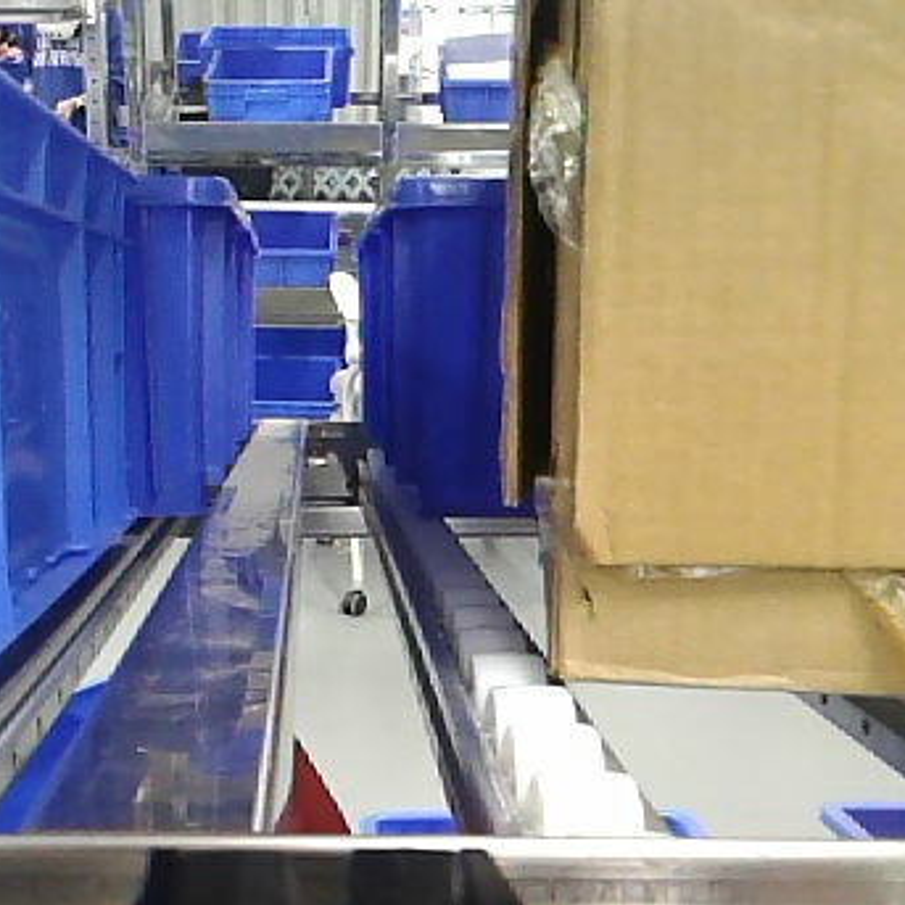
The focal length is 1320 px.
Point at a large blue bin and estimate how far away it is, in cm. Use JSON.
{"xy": [191, 244], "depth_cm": 64.1}
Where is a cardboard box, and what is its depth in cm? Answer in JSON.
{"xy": [848, 328], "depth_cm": 32.8}
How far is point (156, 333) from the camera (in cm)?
64.5
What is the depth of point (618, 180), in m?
0.325
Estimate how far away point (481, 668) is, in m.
0.390
